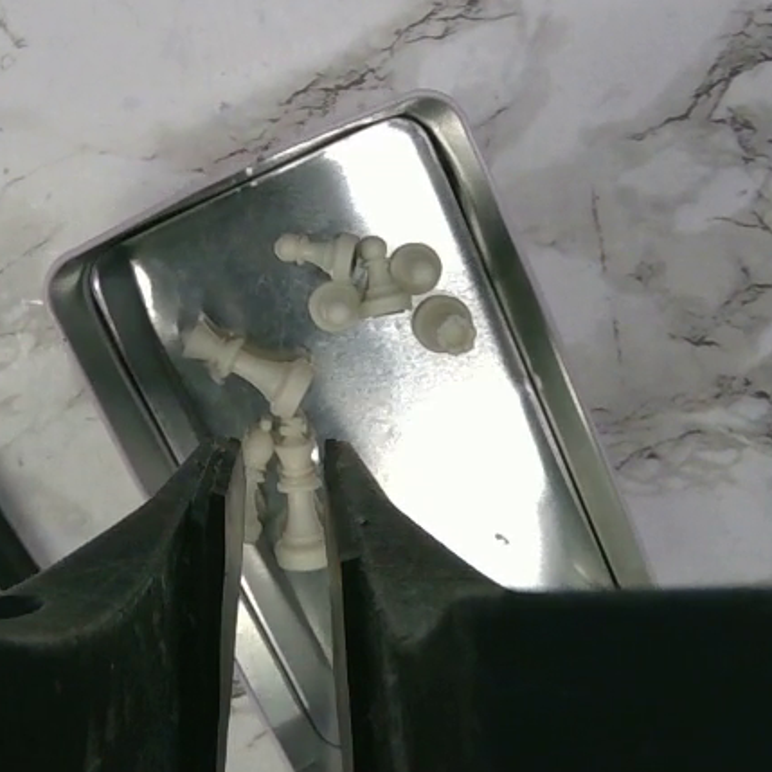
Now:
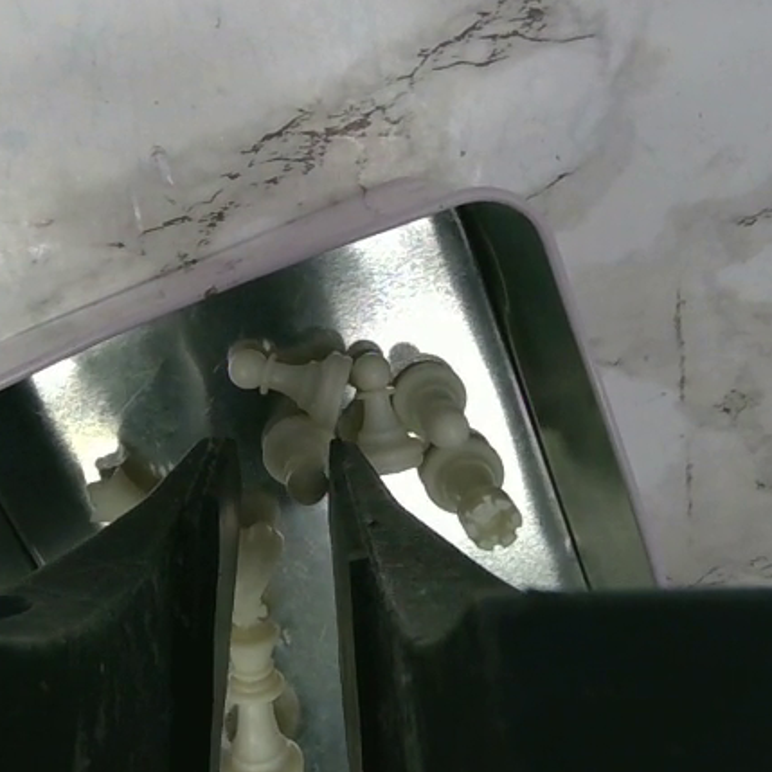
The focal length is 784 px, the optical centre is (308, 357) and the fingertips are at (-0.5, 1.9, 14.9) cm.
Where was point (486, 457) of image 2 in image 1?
[455, 301]
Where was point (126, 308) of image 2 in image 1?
[188, 198]
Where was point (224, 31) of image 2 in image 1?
[265, 25]
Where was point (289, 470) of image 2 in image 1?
[317, 308]
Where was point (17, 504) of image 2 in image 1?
[131, 354]
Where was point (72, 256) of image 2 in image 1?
[168, 178]
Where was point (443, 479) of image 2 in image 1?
[423, 314]
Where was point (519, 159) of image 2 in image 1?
[469, 99]
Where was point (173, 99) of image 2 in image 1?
[233, 71]
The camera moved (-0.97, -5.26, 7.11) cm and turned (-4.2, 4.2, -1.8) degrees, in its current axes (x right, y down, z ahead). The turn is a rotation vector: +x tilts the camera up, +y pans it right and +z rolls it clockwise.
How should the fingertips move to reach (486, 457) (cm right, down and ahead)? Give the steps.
Same point in image 1: (455, 301)
Lens distortion: small
With the camera's turn undone = (455, 301) rotated by (4.2, -4.2, 1.8) degrees = (400, 248)
Parallax in y = 248 - 457 = -209 px
Pixels from centre = 248 - 357 = -109 px
Depth = (focal length · move down - pixels from centre · move ahead) / parallax = (784 · (-5.26) - (-109) · 7.11) / (-209) = (-4123.84 - (-774.99)) / (-209) = -3348.85 / (-209) = 16.0 cm
Right of the camera = (x - centre x) · depth / focal length = (486 - 308) · 16.0 / 784 = 3.6 cm
Down from the camera = (y - centre y) · depth / focal length = (457 - 357) · 16.0 / 784 = 2.0 cm
From the fingertips = (right, down, depth) - fingertips = (3.6, 2.0, 16.0) - (-0.5, 1.9, 14.9) = (4.1, 0.1, 1.1) cm
Between the fingers? maybe
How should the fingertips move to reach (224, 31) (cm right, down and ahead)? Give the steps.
Same point in image 1: (265, 25)
Lens distortion: small
With the camera's turn undone = (265, 25) rotated by (4.2, -4.2, 1.8) degrees = (216, -50)
Parallax in y = -50 - 31 = -81 px
Pixels from centre = -50 - 357 = -407 px
Depth = (focal length · move down - pixels from centre · move ahead) / parallax = (784 · (-5.26) - (-407) · 7.11) / (-81) = (-4123.84 - (-2893.77)) / (-81) = -1230.07 / (-81) = 15.2 cm
Right of the camera = (x - centre x) · depth / focal length = (224 - 308) · 15.2 / 784 = -1.6 cm
Down from the camera = (y - centre y) · depth / focal length = (31 - 357) · 15.2 / 784 = -6.3 cm
From the fingertips = (right, down, depth) - fingertips = (-1.6, -6.3, 15.2) - (-0.5, 1.9, 14.9) = (-1.1, -8.2, 0.3) cm
Between the fingers? no
